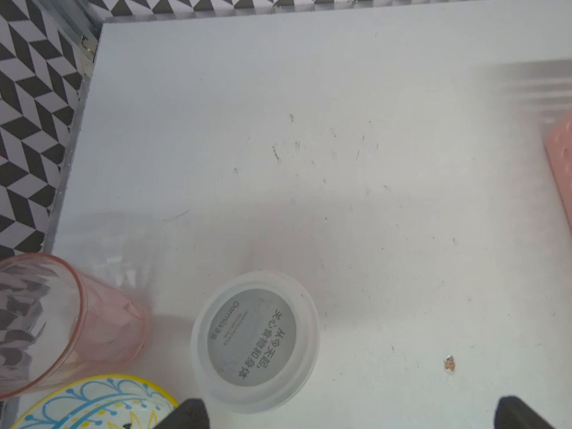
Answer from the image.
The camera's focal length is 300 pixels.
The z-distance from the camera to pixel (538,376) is 19.5 cm.
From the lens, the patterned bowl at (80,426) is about 21.2 cm away.
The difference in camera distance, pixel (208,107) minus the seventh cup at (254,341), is 16.9 cm.
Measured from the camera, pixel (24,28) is 37.1 cm away.
